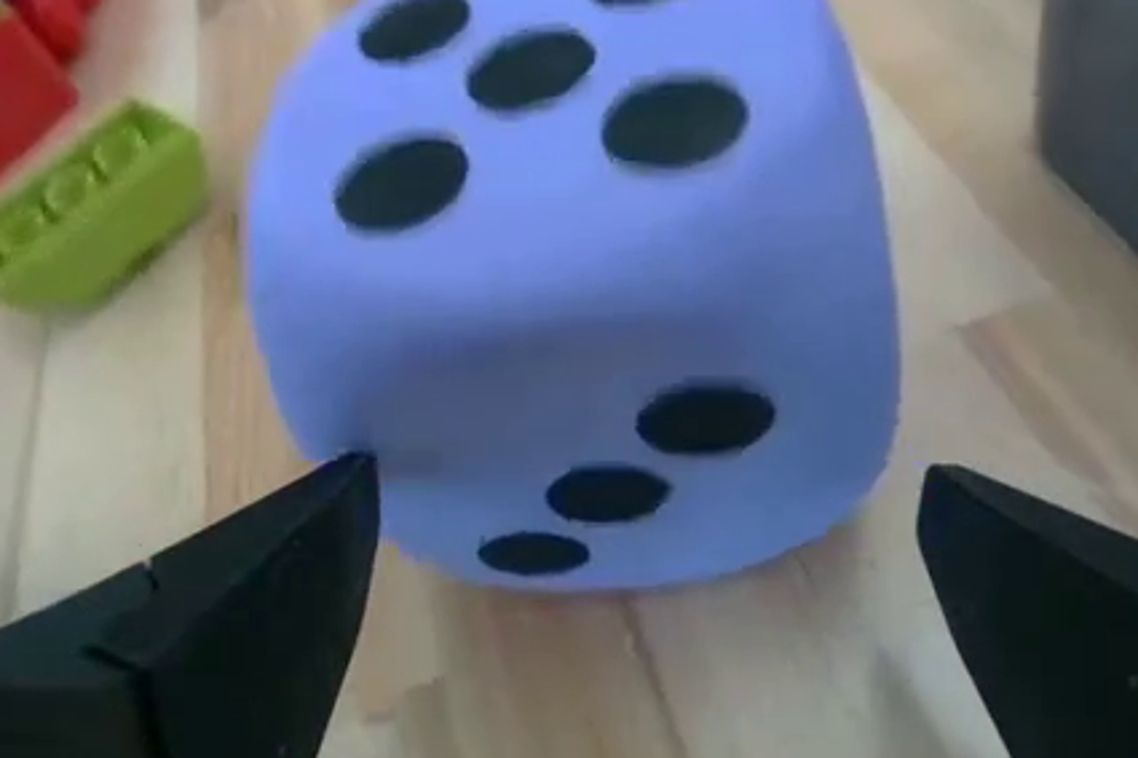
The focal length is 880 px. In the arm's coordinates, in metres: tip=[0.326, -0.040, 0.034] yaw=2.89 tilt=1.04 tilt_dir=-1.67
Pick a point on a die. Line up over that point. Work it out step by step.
Die: at (574, 298)
Where the gripper would land: (704, 625)
Gap right in the image ~ -0.003 m
Gap up in the image ~ 0.008 m
Image right, in the arm's axes = (cos(yaw), sin(yaw)) = (cos(2.89), sin(2.89)) = (-0.969, 0.249)
Image up, in the arm's axes = (-sin(yaw), cos(yaw)) = (-0.249, -0.969)
Move = gap right * image right + gap up * image up = -0.003 * (-0.969, 0.249) + 0.008 * (-0.249, -0.969) = (0.001, -0.008) m
New position = tip + move = (0.326, -0.040) + (0.001, -0.008) = (0.327, -0.048) m
Length of the move = sqrt(0.001**2 + (-0.008)**2) = 0.008 m
Lined up to begin with (within 0.02 m)? 0.008 < 0.02, so yes
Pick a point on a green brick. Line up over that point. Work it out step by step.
Green brick: at (68, 237)
Where the gripper would land: (704, 625)
Gap right in the image ~ -0.145 m
Gap up in the image ~ 0.099 m
Image right, in the arm's axes = (cos(yaw), sin(yaw)) = (cos(2.89), sin(2.89)) = (-0.969, 0.249)
Image up, in the arm's axes = (-sin(yaw), cos(yaw)) = (-0.249, -0.969)
Move = gap right * image right + gap up * image up = -0.145 * (-0.969, 0.249) + 0.099 * (-0.249, -0.969) = (0.116, -0.132) m
New position = tip + move = (0.326, -0.040) + (0.116, -0.132) = (0.442, -0.172) m
Length of the move = sqrt(0.116**2 + (-0.132)**2) = 0.176 m
Lined up to begin with (within 0.02 m)? 0.176 >= 0.02, so no
